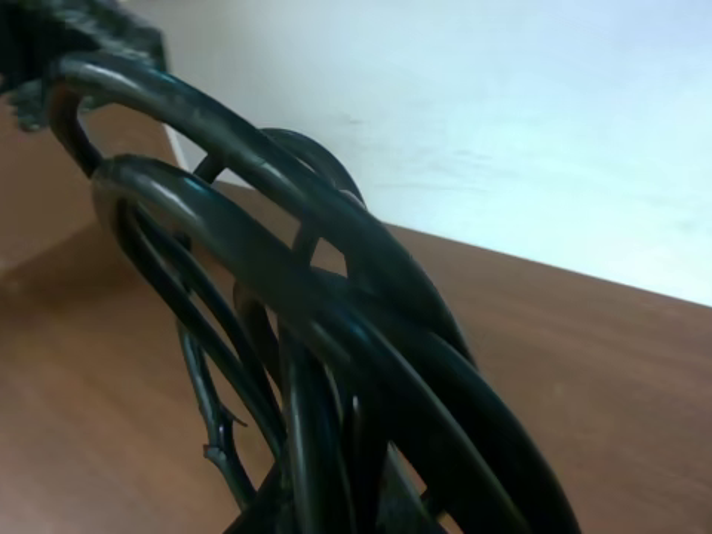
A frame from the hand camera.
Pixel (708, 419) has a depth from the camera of 45 cm.
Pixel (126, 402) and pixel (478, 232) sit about 52 cm from each other.
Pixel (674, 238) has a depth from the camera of 54 cm.
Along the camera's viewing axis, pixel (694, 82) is 45 cm out.
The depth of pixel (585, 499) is 41 cm.
